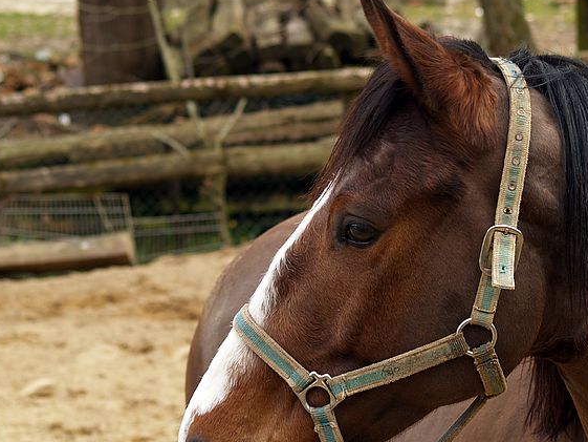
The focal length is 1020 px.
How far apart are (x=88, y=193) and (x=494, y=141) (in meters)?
6.51

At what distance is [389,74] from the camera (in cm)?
183

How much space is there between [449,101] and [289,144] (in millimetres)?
6758

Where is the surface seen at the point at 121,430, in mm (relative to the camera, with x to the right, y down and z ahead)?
(-848, 1027, 4971)

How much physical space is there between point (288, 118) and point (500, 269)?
6.94 metres

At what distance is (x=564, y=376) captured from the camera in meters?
1.91

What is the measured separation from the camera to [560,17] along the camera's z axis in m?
12.3

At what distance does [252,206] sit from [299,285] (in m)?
6.43

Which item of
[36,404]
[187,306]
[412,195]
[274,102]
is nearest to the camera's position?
[412,195]

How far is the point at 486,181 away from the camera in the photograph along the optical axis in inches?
68.9

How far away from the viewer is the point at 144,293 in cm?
672

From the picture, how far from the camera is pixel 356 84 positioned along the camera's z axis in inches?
301

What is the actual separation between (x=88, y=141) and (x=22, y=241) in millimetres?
973

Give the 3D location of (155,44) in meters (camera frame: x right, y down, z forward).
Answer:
(-1.26, -1.61, 9.37)

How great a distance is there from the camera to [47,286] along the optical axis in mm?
6966

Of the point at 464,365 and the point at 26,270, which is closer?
the point at 464,365

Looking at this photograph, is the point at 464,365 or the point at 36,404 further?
the point at 36,404

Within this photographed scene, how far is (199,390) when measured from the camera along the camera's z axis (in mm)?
1847

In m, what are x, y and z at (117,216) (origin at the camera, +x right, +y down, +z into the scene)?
(-1.39, -0.03, 8.05)

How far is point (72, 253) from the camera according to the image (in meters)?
7.34

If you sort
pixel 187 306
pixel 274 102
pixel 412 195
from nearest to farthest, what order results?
pixel 412 195 → pixel 187 306 → pixel 274 102

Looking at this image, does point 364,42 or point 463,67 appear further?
point 364,42

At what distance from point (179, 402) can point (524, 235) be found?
12.3ft
